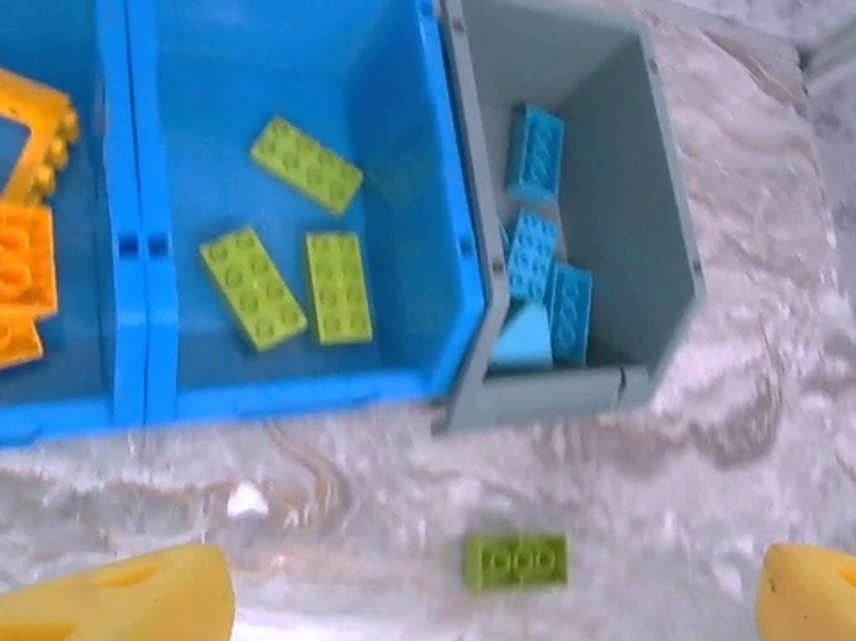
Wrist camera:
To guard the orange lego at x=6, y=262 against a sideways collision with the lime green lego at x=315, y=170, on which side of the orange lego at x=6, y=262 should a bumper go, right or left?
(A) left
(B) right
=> B
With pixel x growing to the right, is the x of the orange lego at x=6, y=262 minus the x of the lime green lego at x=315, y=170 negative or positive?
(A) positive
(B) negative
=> B
